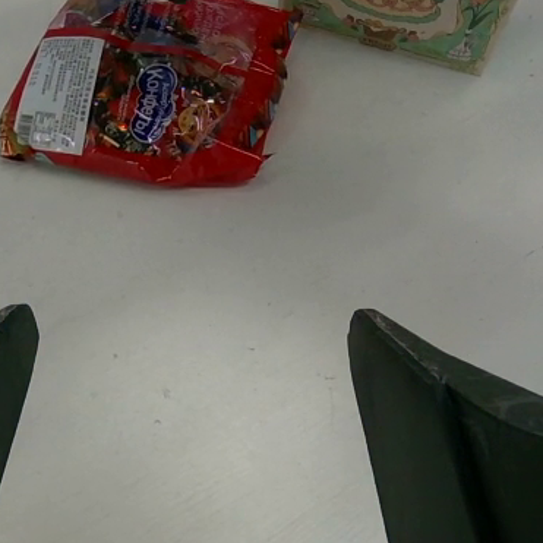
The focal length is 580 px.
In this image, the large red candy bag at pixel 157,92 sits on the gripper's left.
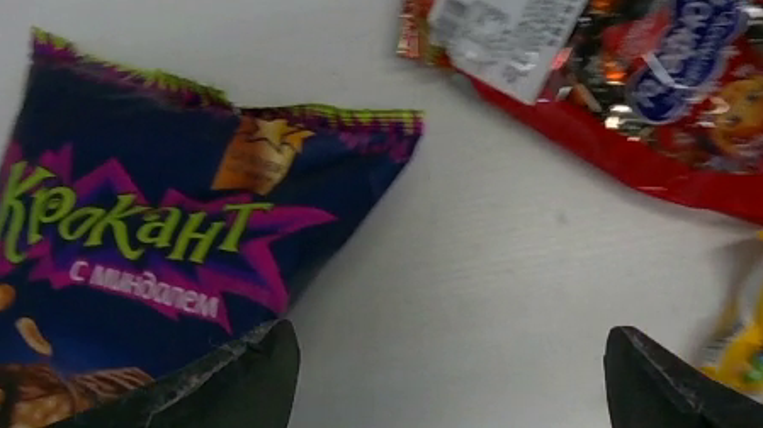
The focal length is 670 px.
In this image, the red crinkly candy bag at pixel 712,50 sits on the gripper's right.
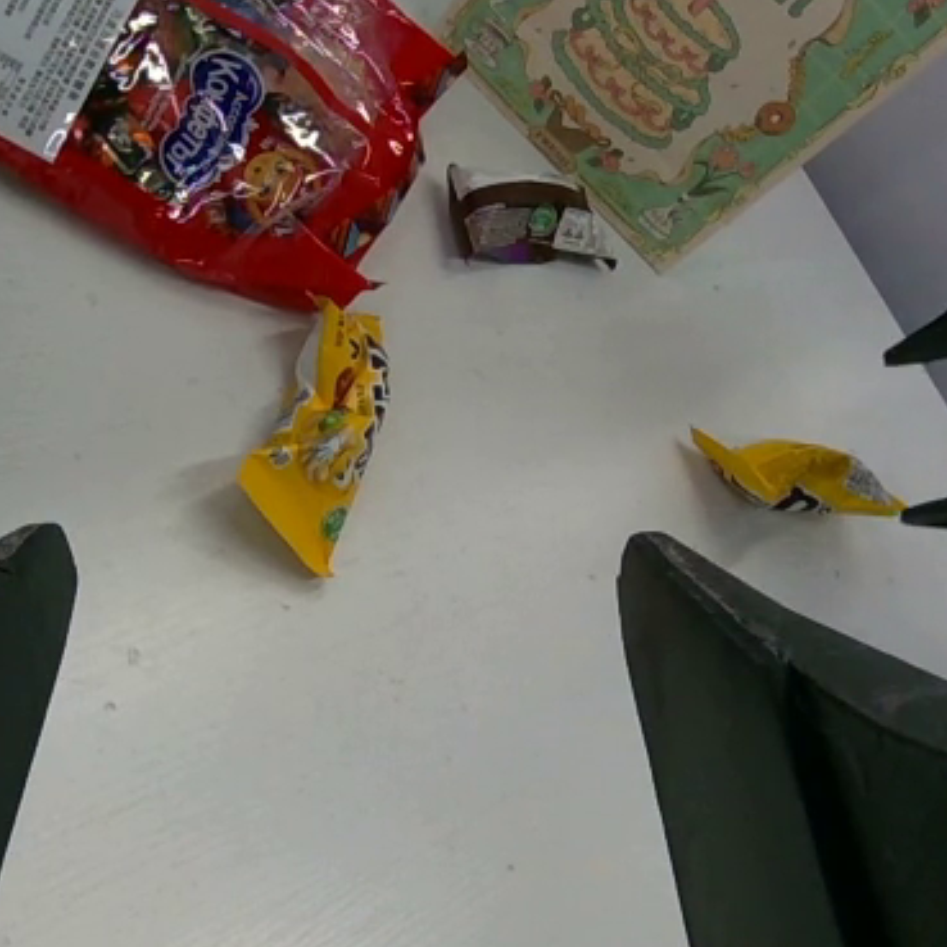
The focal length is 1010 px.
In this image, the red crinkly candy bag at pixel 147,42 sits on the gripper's left.
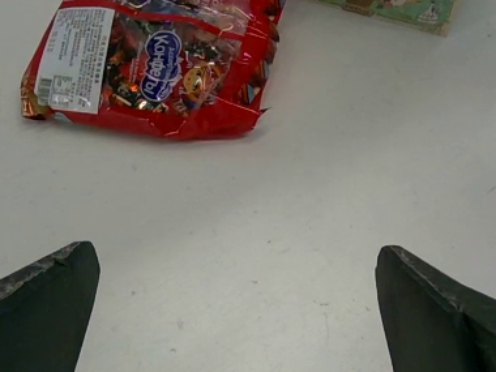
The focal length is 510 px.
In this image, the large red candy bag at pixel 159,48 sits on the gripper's left.
